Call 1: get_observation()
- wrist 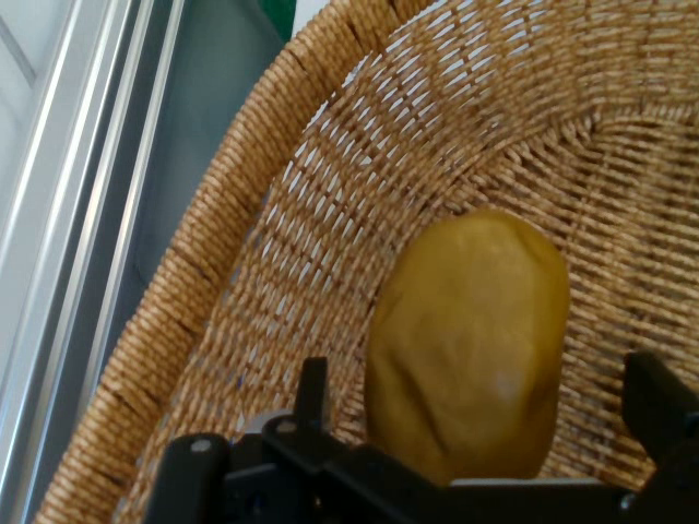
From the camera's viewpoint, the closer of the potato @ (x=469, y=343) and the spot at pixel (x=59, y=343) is the potato @ (x=469, y=343).
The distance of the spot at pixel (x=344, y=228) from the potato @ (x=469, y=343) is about 84 mm.
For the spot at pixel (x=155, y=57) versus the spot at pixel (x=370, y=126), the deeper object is the spot at pixel (x=155, y=57).
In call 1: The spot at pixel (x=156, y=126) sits 430 mm from the camera.
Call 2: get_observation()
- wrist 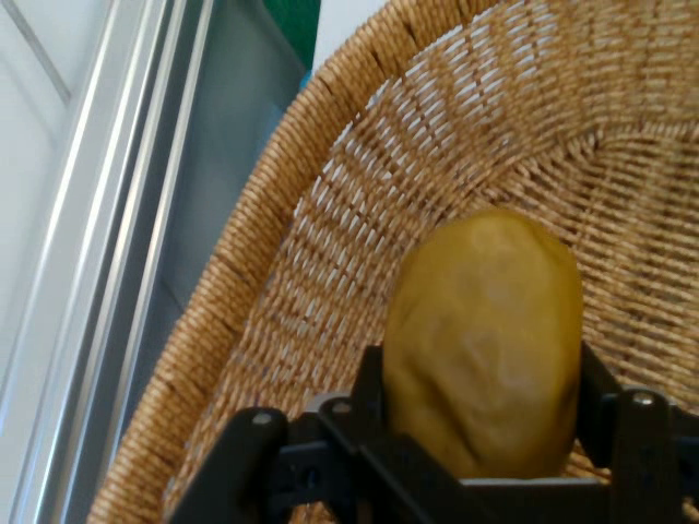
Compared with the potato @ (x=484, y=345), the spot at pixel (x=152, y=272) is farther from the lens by 269 mm.
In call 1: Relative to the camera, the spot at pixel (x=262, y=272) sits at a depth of 220 mm.
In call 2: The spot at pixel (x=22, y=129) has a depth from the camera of 427 mm.
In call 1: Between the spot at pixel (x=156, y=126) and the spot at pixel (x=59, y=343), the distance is 156 mm.
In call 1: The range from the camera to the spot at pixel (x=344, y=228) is 239 mm.
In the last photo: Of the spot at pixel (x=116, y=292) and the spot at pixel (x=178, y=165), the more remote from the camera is the spot at pixel (x=178, y=165).
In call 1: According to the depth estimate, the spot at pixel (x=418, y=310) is 177 mm from the camera.
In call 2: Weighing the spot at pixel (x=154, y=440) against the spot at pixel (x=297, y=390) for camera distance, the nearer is the spot at pixel (x=154, y=440).
